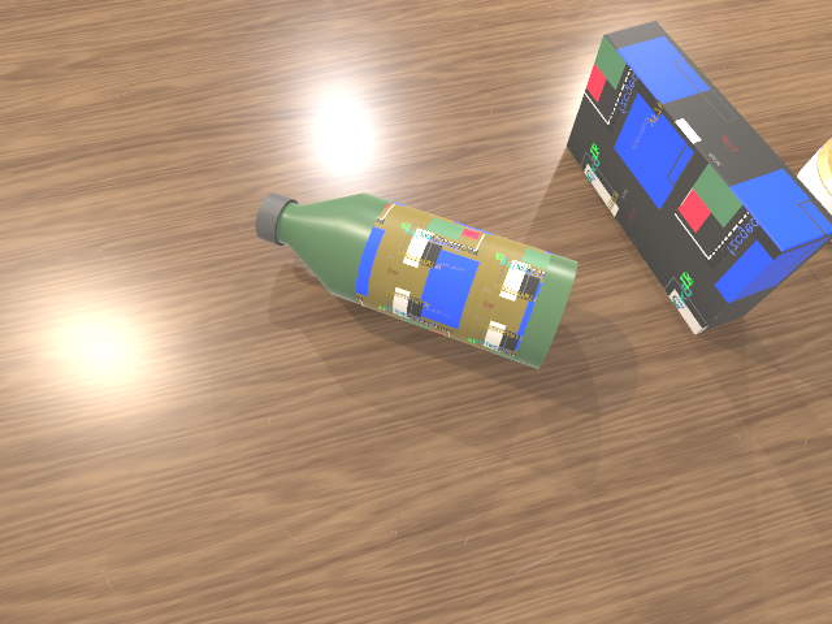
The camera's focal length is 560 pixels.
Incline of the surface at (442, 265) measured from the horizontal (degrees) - 21 degrees
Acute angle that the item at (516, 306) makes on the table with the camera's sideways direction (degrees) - 22 degrees
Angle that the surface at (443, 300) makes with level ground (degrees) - 53 degrees
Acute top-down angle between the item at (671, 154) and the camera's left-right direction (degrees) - 69 degrees
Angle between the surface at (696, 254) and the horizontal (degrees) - 90 degrees
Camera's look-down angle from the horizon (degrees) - 63 degrees
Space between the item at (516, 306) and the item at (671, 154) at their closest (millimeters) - 66mm
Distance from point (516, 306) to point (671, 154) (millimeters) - 128mm
